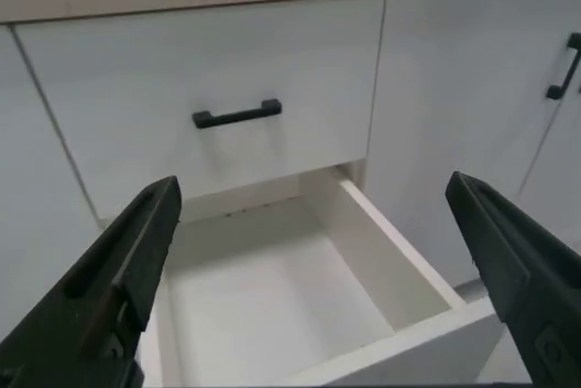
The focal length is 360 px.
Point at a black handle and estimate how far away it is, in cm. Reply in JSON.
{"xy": [578, 40], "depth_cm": 57.1}
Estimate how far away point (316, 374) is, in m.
0.283
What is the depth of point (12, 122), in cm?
35.6
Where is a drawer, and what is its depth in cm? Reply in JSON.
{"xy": [134, 71], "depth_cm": 36.8}
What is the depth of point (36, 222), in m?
0.423
